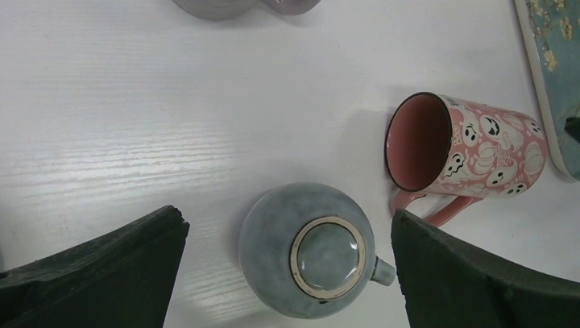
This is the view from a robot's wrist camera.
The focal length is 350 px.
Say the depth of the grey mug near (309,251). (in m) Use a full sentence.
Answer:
In camera coordinates, the grey mug near (309,251) has a depth of 0.218 metres.
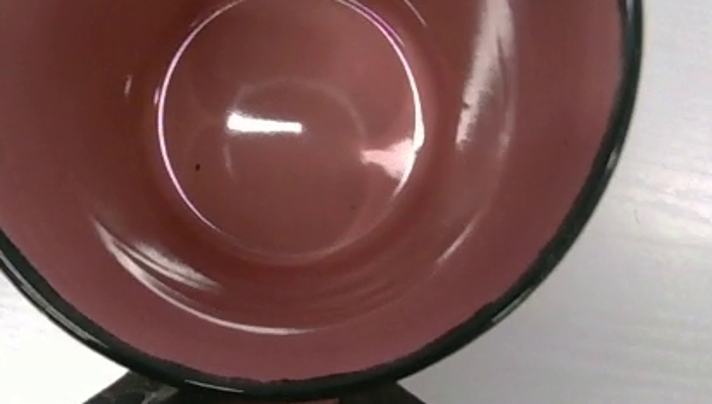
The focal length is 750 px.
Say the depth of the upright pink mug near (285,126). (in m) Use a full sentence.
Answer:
In camera coordinates, the upright pink mug near (285,126) has a depth of 0.133 metres.
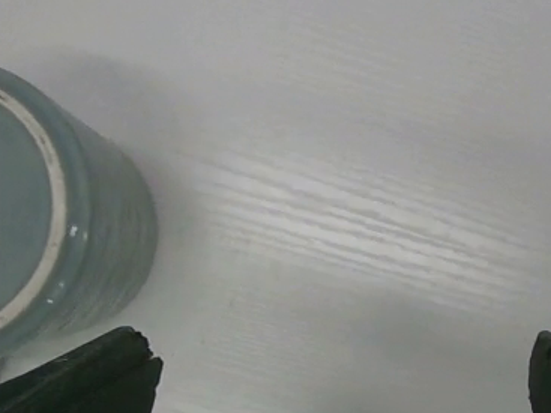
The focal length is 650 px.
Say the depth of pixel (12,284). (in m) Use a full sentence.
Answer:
In camera coordinates, pixel (12,284) has a depth of 0.218 metres.
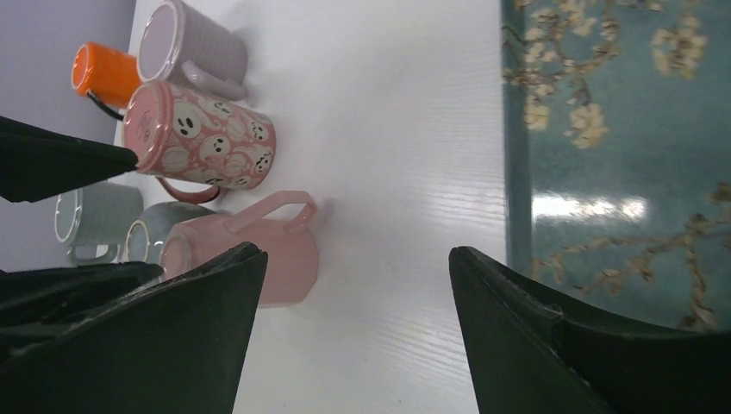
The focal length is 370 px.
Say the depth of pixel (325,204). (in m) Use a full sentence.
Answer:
In camera coordinates, pixel (325,204) has a depth of 0.339 metres.
